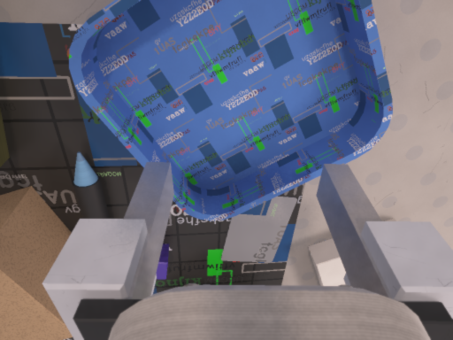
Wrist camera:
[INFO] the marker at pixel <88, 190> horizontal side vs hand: left
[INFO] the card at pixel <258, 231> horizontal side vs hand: right
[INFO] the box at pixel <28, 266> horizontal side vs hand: left
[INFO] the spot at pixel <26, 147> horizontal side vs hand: left
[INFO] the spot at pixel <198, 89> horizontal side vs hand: left
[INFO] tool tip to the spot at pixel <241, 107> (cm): 8
